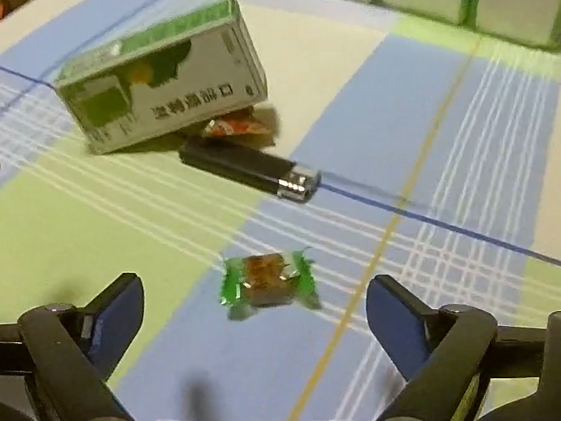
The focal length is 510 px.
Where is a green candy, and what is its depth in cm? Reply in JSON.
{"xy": [270, 285], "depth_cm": 22.0}
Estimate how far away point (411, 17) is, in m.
0.412
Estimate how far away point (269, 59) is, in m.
0.373
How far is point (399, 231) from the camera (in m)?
0.252
